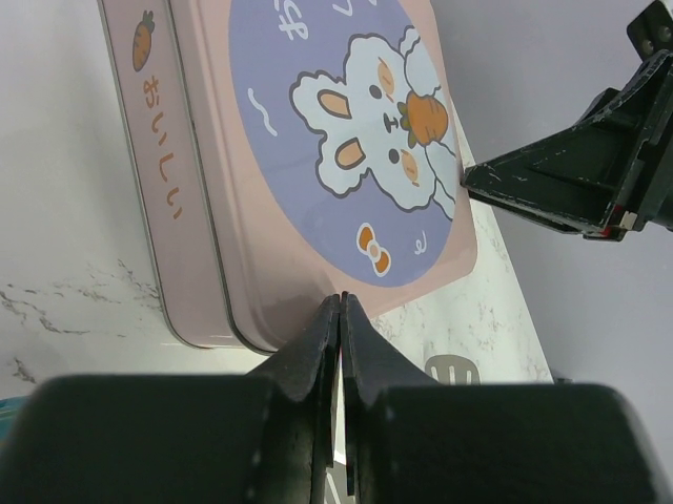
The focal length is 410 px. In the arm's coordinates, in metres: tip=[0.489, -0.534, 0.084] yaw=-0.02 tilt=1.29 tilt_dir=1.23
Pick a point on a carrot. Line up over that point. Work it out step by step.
Carrot: pixel (145, 26)
Spot straight below the gripper: (328, 306)
Offset right in the picture ≈ -0.069 m
Offset up in the picture ≈ 0.093 m
Picture right, in the arm's axes = (cos(yaw), sin(yaw)) = (cos(-0.02), sin(-0.02)) = (1.000, -0.020)
Picture up, in the arm's axes = (-sin(yaw), cos(yaw)) = (0.020, 1.000)
Move = offset right × picture right + offset up × picture up = -0.069 × (1.000, -0.020) + 0.093 × (0.020, 1.000) = (-0.067, 0.094) m
Target = tip + move = (0.489, -0.534) + (-0.067, 0.094) = (0.422, -0.440) m
Distance to move = √((-0.067)² + 0.094²) = 0.115 m
Lined up already (within 0.02 m)? 0.115 ≥ 0.02, so no
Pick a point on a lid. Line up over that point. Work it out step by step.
Lid: pixel (321, 102)
Spot straight below the gripper: (328, 306)
Offset right in the picture ≈ -0.009 m
Offset up in the picture ≈ 0.081 m
Picture right, in the arm's axes = (cos(yaw), sin(yaw)) = (cos(-0.02), sin(-0.02)) = (1.000, -0.020)
Picture up, in the arm's axes = (-sin(yaw), cos(yaw)) = (0.020, 1.000)
Move = offset right × picture right + offset up × picture up = -0.009 × (1.000, -0.020) + 0.081 × (0.020, 1.000) = (-0.007, 0.081) m
Target = tip + move = (0.489, -0.534) + (-0.007, 0.081) = (0.482, -0.453) m
Distance to move = √((-0.007)² + 0.081²) = 0.081 m
Lined up already (within 0.02 m)? 0.081 ≥ 0.02, so no
